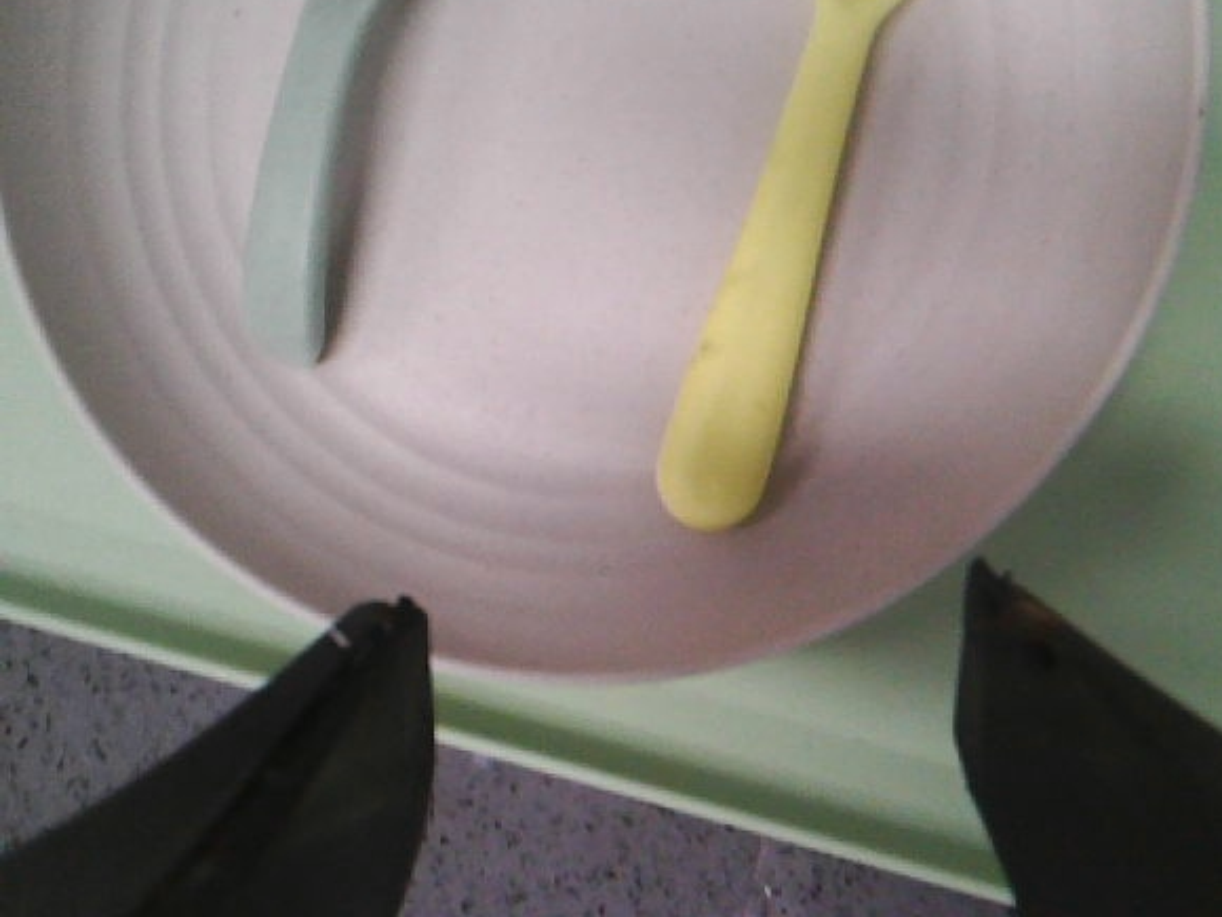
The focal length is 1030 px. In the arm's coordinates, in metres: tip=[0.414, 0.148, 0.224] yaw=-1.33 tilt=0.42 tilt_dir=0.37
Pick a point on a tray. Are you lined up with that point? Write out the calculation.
Tray: pixel (1187, 536)
Going straight down, the gripper lands at: (716, 578)
Error right in the picture ≈ 0.096 m
Error up in the picture ≈ 0.004 m
Picture right, in the arm's axes = (cos(yaw), sin(yaw)) = (cos(-1.33), sin(-1.33)) = (0.238, -0.971)
Picture up, in the arm's axes = (-sin(yaw), cos(yaw)) = (0.971, 0.238)
Move = error right · picture right + error up · picture up = 0.096 · (0.238, -0.971) + 0.004 · (0.971, 0.238) = (0.027, -0.092) m
Target = tip + move = (0.414, 0.148) + (0.027, -0.092) = (0.441, 0.056) m
Length of the move = √(0.027² + (-0.092)²) = 0.096 m
Lined up (within 0.02 m)? 0.096 ≥ 0.02, so no
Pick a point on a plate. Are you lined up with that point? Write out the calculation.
Plate: pixel (578, 68)
Going straight down, the gripper lands at: (716, 578)
Error right in the picture ≈ -0.026 m
Error up in the picture ≈ 0.106 m
Picture right, in the arm's axes = (cos(yaw), sin(yaw)) = (cos(-1.33), sin(-1.33)) = (0.238, -0.971)
Picture up, in the arm's axes = (-sin(yaw), cos(yaw)) = (0.971, 0.238)
Move = error right · picture right + error up · picture up = -0.026 · (0.238, -0.971) + 0.106 · (0.971, 0.238) = (0.097, 0.050) m
Target = tip + move = (0.414, 0.148) + (0.097, 0.050) = (0.511, 0.198) m
Length of the move = √(0.097² + 0.050²) = 0.109 m
Lined up (within 0.02 m)? 0.109 ≥ 0.02, so no
